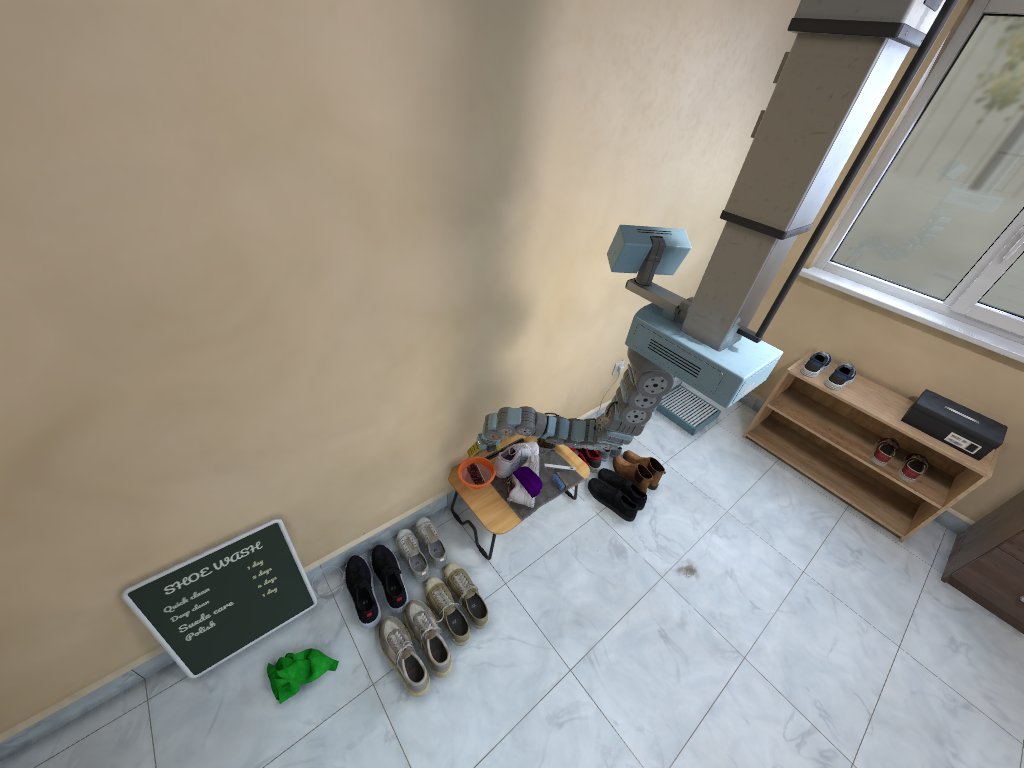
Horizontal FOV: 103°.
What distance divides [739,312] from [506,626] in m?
1.455

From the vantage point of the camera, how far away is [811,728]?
4.892ft

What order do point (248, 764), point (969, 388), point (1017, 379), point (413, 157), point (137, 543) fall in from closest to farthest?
1. point (413, 157)
2. point (137, 543)
3. point (248, 764)
4. point (1017, 379)
5. point (969, 388)

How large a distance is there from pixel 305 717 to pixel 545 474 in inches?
48.02

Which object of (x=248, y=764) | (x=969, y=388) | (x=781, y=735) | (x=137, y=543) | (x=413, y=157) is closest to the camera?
(x=413, y=157)

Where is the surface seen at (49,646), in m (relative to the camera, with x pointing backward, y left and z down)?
(-1.124, 1.269, 0.720)

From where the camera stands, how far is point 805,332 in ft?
8.162

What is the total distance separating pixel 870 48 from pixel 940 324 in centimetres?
208.4

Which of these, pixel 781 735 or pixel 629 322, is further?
pixel 629 322

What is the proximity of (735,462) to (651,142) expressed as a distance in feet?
6.127

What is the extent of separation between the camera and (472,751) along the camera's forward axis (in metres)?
1.345

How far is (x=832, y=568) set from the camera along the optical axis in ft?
6.558

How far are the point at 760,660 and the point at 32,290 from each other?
2.428m

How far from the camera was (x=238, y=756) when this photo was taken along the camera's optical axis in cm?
127.8

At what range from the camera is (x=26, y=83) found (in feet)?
1.981

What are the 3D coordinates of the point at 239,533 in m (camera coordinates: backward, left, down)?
(-1.324, 0.880, 0.483)

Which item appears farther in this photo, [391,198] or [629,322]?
[629,322]

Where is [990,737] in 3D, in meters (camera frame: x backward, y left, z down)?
(-1.528, -1.784, 1.318)

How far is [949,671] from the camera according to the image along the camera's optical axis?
1.691 meters

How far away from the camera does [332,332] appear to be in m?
1.137

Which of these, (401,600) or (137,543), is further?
(401,600)

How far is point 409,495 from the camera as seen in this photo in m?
1.808

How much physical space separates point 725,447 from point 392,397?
2127 millimetres
